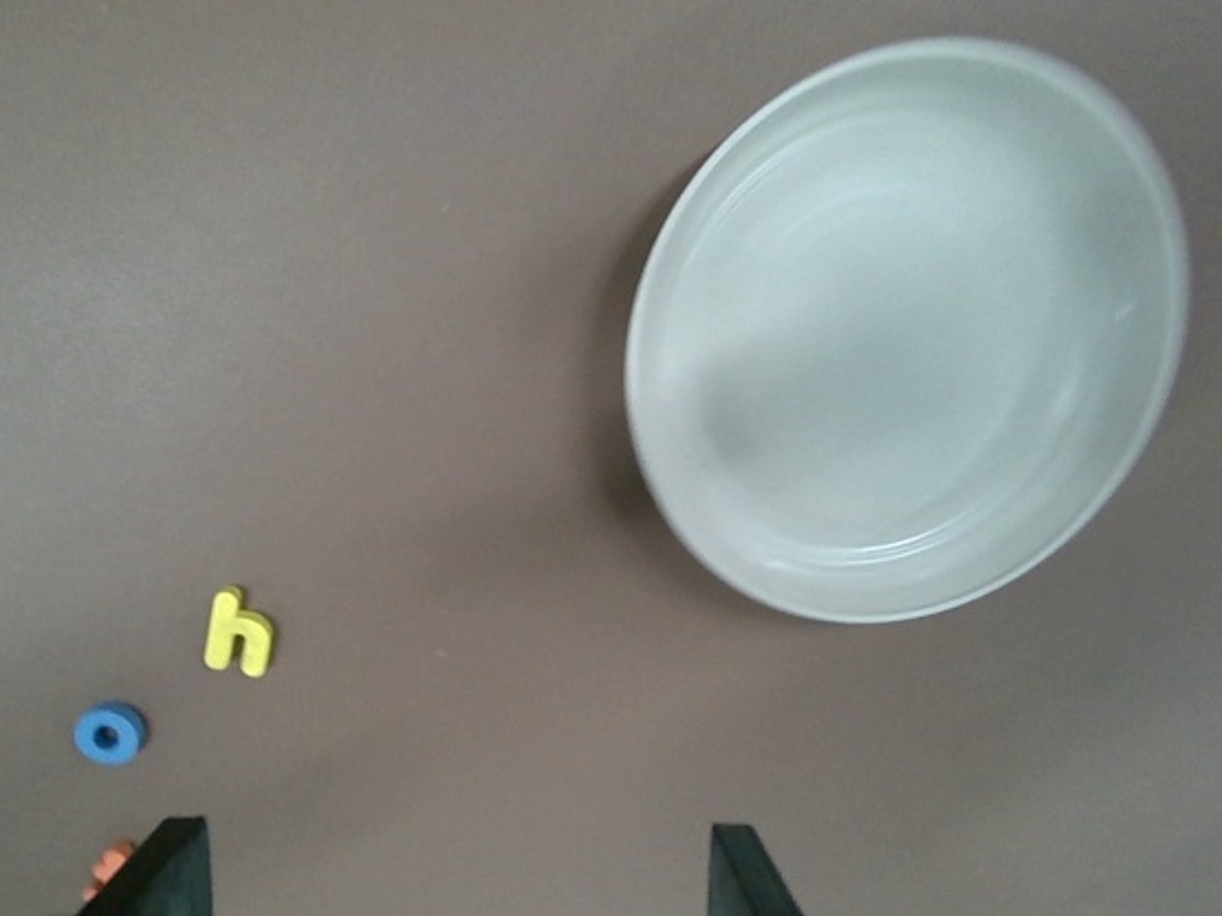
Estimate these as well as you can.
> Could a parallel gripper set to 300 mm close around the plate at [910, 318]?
Yes.
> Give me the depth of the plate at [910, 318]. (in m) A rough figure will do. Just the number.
0.31
